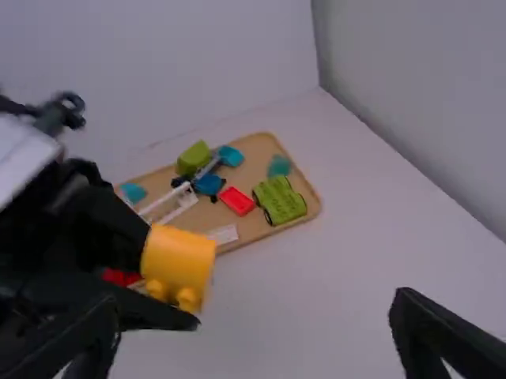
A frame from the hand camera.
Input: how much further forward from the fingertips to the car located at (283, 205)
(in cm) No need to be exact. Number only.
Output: 35
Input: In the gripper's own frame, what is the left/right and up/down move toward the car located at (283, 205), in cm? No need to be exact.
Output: 4 to the right, 15 down
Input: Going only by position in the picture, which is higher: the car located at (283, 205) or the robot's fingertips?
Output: the car located at (283, 205)
